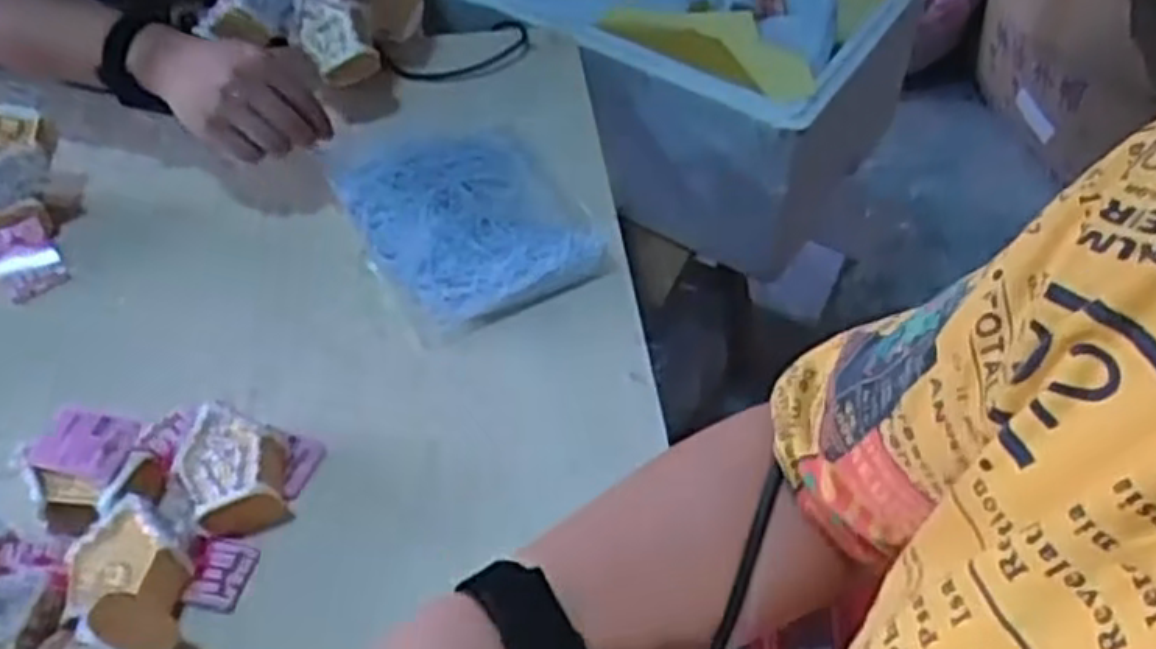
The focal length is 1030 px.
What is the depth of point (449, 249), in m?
0.883
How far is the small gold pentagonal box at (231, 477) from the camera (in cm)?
70.0
